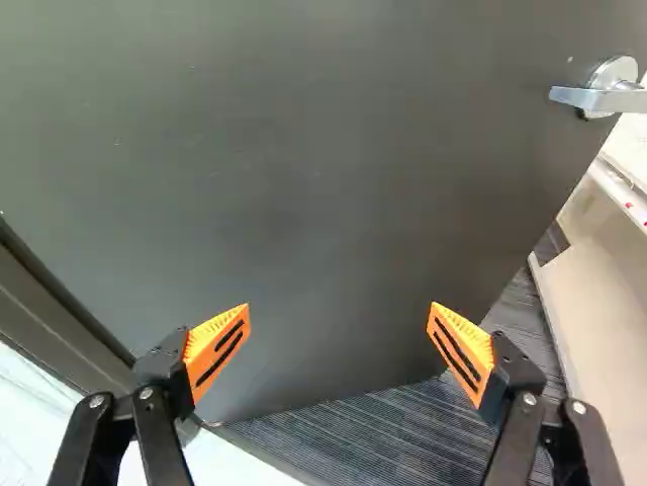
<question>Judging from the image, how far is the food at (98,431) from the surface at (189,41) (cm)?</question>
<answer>I can't spot any food.</answer>
<question>How far is the surface at (149,395) from the surface at (425,363) (cm)?</question>
<answer>92.6 centimetres</answer>
<question>What's the range from the camera to the surface at (107,352) (cm)?</question>
<answer>46.9 centimetres</answer>
